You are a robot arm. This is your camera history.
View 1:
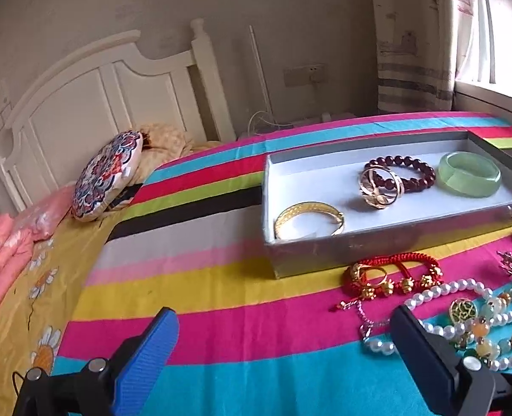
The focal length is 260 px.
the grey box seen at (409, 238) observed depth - 16.3 centimeters
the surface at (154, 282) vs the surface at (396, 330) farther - the surface at (154, 282)
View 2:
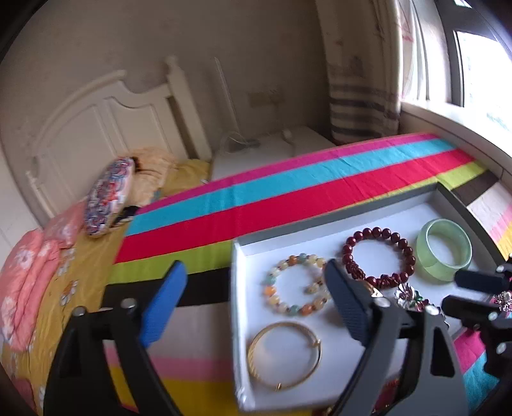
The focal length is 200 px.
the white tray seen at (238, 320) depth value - 14.3 centimeters
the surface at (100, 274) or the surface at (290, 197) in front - the surface at (290, 197)
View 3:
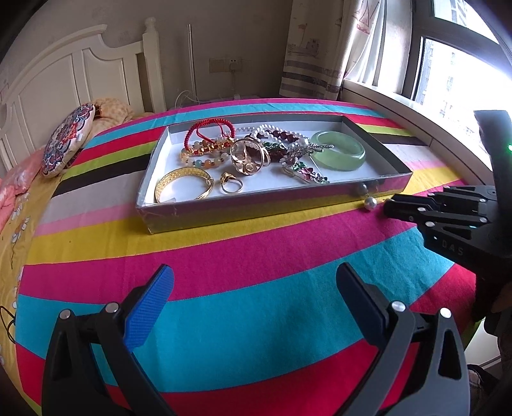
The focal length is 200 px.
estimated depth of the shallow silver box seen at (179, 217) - 15.0 centimeters
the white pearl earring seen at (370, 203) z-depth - 17.5 centimeters
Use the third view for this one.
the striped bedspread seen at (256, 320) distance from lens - 11.3 centimeters
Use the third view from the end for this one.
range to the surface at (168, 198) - 37.0 centimeters
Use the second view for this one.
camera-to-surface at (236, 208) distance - 30.4 centimeters
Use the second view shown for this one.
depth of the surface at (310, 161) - 36.0 centimeters
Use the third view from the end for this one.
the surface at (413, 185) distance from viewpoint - 22.5 centimeters
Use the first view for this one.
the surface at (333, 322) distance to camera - 14.5 centimeters
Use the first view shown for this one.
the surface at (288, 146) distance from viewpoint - 42.0 centimeters
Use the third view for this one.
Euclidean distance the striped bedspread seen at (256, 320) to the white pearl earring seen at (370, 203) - 15.2 centimeters
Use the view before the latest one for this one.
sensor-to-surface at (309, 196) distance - 28.2 centimeters
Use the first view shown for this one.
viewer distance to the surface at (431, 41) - 56.6 centimeters
